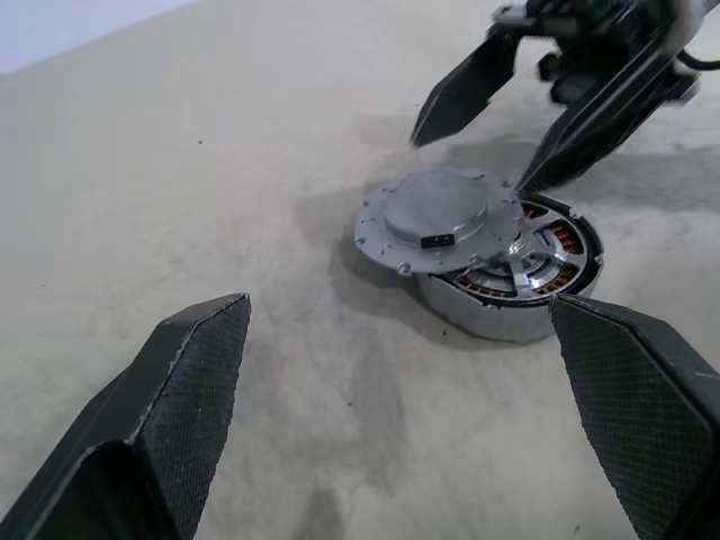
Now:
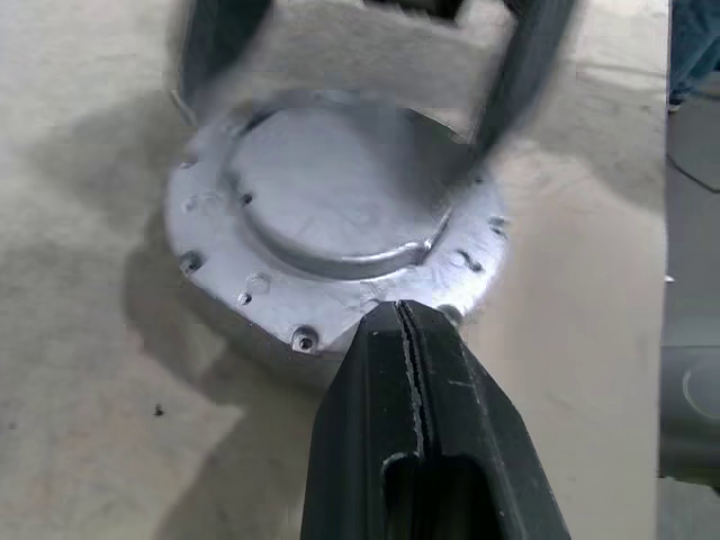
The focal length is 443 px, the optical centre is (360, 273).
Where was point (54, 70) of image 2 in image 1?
[360, 166]
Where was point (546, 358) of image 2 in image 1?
[685, 332]
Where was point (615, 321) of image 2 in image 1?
out of view
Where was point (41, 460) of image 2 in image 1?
[389, 349]
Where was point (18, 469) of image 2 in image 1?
[380, 351]
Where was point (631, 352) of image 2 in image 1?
out of view
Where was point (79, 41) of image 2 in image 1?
[369, 150]
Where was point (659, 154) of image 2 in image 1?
out of view
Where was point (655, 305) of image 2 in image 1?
out of view
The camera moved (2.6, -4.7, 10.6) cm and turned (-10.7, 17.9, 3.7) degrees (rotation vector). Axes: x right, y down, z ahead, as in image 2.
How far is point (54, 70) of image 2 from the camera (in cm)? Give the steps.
Same point in image 1: (360, 166)
Lens distortion: too large to triangulate
Depth ≈ 18.4 cm
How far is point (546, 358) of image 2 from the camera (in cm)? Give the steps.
Same point in image 1: (685, 332)
Lens distortion: small
Without the rotation = (685, 332) rotated by (10.7, -17.9, -3.7) degrees = (506, 232)
Disparity in y = 232 − 358 = -126 px
Pixels from centre = 232 − 273 = -41 px
Depth = (focal length × move down − pixels from centre × move ahead) / disparity = (443 × (-4.7) − (-41) × 10.6) / (-126) = (-2082.1 − (-434.6)) / (-126) = -1647.5 / (-126) = 13.1 cm
